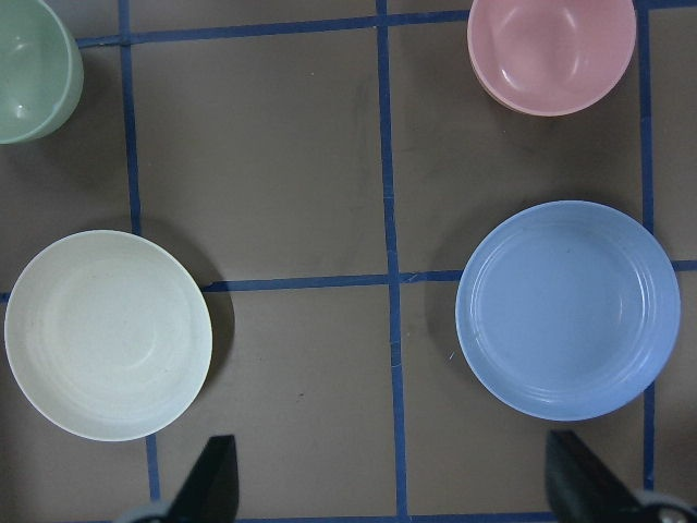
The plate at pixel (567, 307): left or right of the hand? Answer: Right, that's it.
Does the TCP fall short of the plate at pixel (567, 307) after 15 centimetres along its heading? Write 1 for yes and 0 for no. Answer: 1
